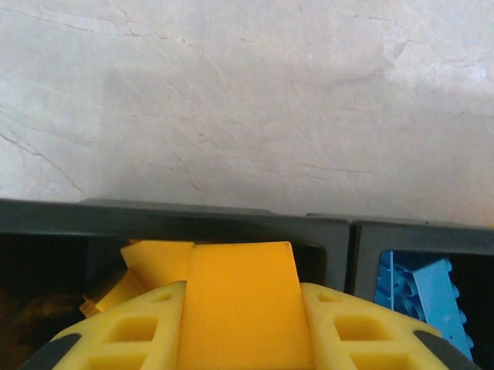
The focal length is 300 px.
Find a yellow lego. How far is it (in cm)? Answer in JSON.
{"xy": [241, 266], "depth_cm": 8.7}
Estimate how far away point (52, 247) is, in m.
0.120
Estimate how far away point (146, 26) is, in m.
0.161
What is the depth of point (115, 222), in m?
0.088
